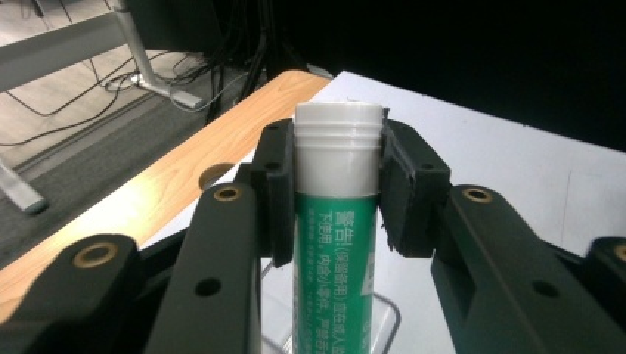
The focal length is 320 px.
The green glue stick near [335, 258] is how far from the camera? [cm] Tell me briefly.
Roughly 9.7 cm from the viewpoint.
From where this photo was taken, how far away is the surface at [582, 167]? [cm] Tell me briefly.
The surface at [582, 167] sits about 33.5 cm away.
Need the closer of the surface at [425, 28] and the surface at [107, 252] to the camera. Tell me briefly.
The surface at [107, 252], I think.
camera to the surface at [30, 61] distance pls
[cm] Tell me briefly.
Depth: 126.5 cm.
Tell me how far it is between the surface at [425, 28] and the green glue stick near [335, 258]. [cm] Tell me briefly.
About 102.2 cm apart.
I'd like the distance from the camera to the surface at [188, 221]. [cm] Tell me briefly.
I'd estimate 28.5 cm.
